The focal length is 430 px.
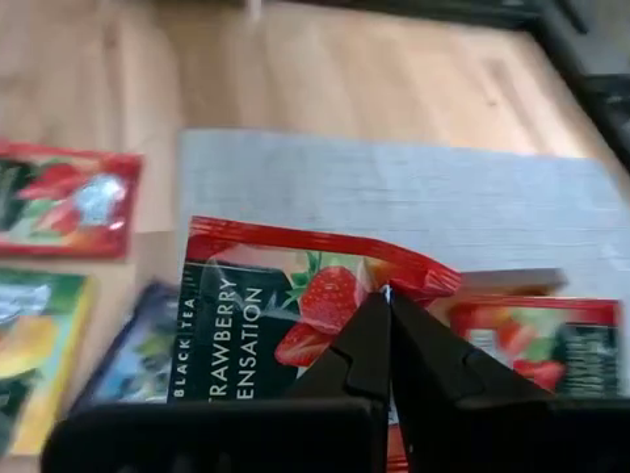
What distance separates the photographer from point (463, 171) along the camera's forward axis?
0.309 m

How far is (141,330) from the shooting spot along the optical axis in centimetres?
19.7

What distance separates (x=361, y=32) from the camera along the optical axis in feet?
1.203

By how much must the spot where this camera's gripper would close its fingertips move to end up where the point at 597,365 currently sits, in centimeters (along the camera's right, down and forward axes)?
(10.1, 3.7, 6.3)

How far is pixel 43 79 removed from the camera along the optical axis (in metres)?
0.259

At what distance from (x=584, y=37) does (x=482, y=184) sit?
290.9 cm

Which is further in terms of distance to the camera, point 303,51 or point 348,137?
point 303,51

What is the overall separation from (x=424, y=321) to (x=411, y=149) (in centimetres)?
24.2

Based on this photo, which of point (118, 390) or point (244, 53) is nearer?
point (118, 390)

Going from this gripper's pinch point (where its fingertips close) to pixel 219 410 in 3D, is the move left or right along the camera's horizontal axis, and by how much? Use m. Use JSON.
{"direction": "left", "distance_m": 0.028}

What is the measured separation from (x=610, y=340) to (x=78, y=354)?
229 millimetres

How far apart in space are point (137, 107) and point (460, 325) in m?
0.223

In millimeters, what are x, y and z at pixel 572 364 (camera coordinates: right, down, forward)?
(113, 56, 174)

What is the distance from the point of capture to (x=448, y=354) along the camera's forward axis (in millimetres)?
69

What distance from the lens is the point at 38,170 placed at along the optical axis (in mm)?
228

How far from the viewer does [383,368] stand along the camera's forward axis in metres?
0.065

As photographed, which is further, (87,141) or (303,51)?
(303,51)

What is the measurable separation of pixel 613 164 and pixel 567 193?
8.5 cm

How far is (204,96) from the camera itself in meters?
0.283

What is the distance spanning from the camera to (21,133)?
0.237 metres

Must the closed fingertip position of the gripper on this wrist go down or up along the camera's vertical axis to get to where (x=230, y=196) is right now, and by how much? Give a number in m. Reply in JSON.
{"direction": "up", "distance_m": 0.042}

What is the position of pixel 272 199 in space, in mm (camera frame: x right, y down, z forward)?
(-24, -22, 254)

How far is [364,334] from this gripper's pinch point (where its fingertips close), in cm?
3.1

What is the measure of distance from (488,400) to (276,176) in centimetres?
22.3

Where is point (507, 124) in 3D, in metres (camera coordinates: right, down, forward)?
(0.168, -0.098, 0.354)

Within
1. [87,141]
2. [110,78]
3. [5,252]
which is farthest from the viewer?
[110,78]

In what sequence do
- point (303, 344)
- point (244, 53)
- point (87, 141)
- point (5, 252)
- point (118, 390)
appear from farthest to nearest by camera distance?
point (244, 53) → point (87, 141) → point (5, 252) → point (118, 390) → point (303, 344)
